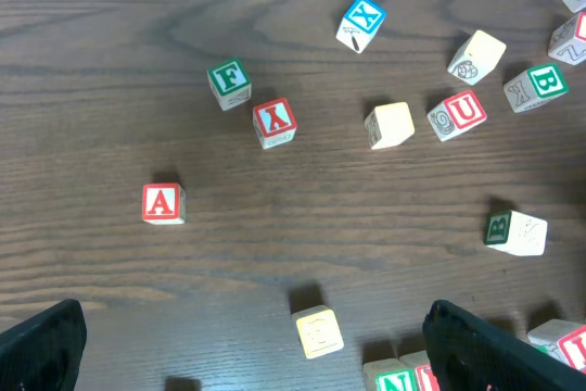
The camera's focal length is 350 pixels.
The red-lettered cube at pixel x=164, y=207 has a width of 1.3 in.
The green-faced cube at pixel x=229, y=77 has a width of 1.4 in.
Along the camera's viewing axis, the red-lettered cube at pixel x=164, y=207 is 11.3 in out.
